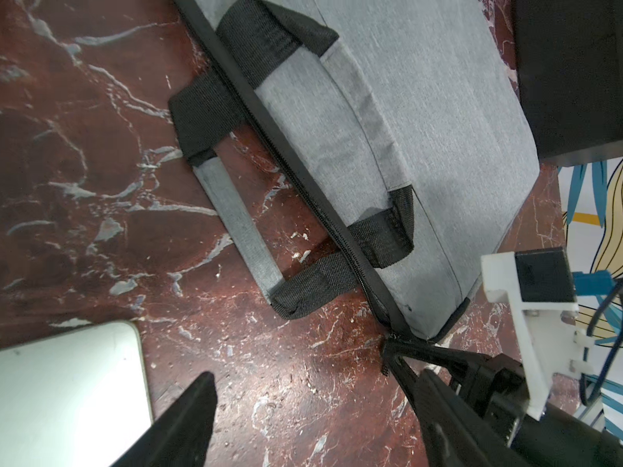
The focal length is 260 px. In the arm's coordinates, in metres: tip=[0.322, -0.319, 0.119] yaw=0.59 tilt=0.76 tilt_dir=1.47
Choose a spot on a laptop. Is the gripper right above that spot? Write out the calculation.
Laptop: pixel (35, 395)
Where the gripper would land: (241, 322)
Gap right in the image ~ -0.099 m
Gap up in the image ~ -0.019 m
Image right, in the arm's axes = (cos(yaw), sin(yaw)) = (cos(0.59), sin(0.59)) = (0.831, 0.556)
Image up, in the arm's axes = (-sin(yaw), cos(yaw)) = (-0.556, 0.831)
Move = gap right * image right + gap up * image up = -0.099 * (0.831, 0.556) + (-0.019) * (-0.556, 0.831) = (-0.072, -0.071) m
Goal = tip + move = (0.322, -0.319) + (-0.072, -0.071) = (0.250, -0.390) m
Length of the move = sqrt((-0.072)**2 + (-0.071)**2) = 0.101 m
Lined up (within 0.02 m)? 0.101 >= 0.02, so no
